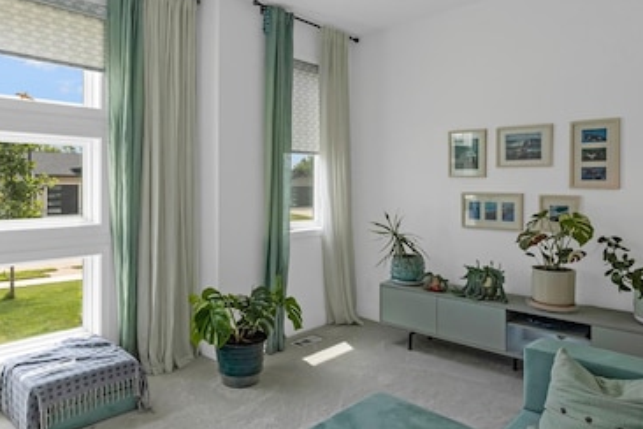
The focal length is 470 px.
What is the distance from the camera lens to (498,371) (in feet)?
11.5

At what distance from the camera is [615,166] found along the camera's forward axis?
3.33 meters

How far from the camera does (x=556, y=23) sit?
351cm

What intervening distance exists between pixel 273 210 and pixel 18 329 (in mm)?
1969

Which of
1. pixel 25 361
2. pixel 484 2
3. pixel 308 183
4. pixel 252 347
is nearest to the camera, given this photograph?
pixel 25 361

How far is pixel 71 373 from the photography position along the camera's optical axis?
98.3 inches

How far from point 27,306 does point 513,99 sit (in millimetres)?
3988

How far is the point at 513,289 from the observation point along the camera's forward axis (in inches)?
150

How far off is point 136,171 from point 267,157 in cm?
106

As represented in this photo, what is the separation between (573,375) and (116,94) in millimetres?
2966

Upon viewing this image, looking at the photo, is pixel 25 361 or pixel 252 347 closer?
pixel 25 361

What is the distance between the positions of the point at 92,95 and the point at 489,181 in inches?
122

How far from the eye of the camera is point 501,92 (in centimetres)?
381

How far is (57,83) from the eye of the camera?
2940mm

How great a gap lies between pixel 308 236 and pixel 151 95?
1920 millimetres

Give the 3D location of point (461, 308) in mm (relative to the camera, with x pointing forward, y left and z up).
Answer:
(3587, -1012, -678)

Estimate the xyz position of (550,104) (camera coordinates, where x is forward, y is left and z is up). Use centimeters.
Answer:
(359, -169, 83)

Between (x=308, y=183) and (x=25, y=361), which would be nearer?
(x=25, y=361)

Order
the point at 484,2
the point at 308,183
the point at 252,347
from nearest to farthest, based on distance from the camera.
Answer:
1. the point at 252,347
2. the point at 484,2
3. the point at 308,183

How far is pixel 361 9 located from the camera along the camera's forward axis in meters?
3.90

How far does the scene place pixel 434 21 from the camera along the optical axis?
13.5 ft

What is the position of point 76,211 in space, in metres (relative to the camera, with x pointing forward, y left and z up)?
(3.18, 1.71, 0.03)

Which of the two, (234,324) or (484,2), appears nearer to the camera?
(234,324)
